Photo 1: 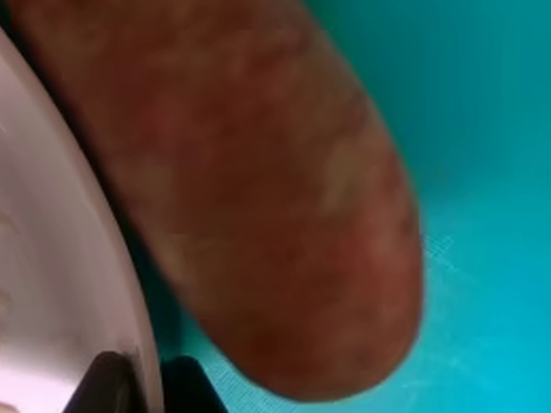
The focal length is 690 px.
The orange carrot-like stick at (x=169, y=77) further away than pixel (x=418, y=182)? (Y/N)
N

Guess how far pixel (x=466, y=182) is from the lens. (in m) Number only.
0.096

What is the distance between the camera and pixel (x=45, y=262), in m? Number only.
0.091

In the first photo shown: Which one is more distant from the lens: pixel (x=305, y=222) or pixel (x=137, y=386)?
pixel (x=137, y=386)

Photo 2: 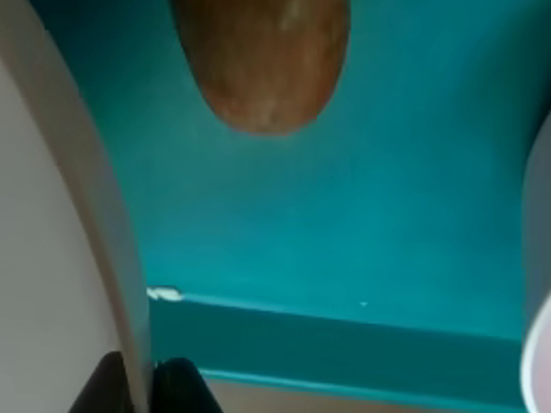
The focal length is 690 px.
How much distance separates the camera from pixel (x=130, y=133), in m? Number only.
0.155

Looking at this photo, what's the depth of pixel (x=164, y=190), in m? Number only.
0.167

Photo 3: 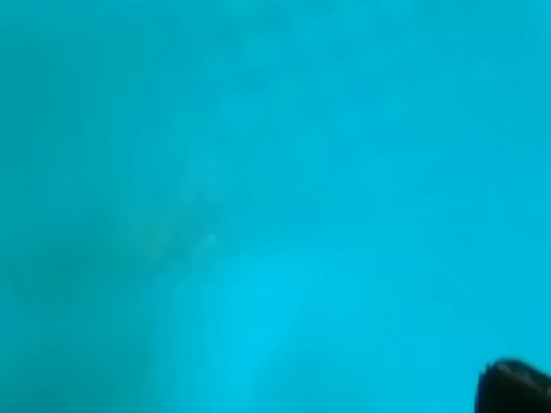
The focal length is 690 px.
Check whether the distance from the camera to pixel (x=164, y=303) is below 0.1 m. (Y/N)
N

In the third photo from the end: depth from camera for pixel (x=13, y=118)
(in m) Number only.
0.080

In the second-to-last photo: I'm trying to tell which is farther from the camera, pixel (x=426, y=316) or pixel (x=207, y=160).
pixel (x=426, y=316)

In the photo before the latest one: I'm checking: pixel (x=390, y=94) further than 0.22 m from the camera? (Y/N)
N

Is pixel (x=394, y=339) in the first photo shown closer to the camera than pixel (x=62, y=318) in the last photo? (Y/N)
Y

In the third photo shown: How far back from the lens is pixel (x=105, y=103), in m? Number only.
0.218

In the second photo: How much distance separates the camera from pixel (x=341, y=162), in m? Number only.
0.159

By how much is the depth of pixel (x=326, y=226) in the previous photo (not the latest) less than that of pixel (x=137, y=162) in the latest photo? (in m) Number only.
0.042

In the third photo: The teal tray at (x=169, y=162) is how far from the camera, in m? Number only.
0.219

